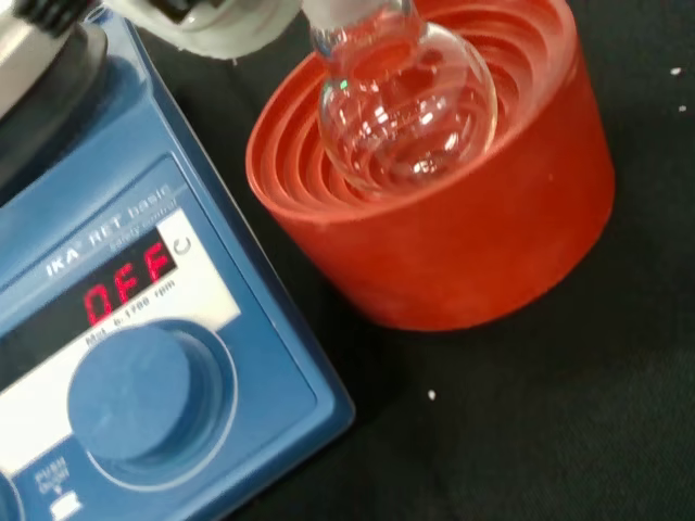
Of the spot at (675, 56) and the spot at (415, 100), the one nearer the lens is the spot at (415, 100).
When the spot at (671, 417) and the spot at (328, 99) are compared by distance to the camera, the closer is the spot at (671, 417).
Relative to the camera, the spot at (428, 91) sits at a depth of 0.169 m.
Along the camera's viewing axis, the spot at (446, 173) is 0.176 m out.
